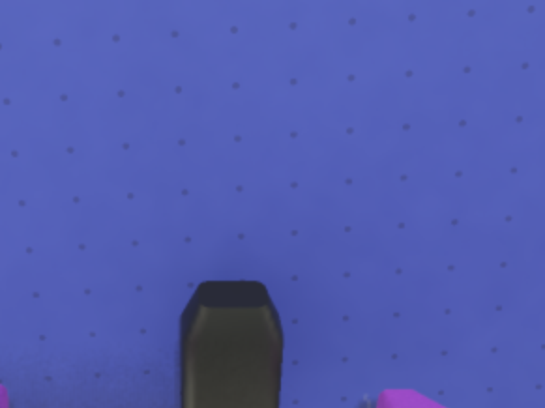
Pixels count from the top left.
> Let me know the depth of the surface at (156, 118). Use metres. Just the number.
0.138
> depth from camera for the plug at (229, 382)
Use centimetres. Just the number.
14.7
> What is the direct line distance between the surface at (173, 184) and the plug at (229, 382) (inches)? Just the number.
1.3
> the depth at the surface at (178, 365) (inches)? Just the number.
6.3
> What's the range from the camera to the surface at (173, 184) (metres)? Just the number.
0.144
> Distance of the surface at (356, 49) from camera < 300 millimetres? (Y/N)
Y
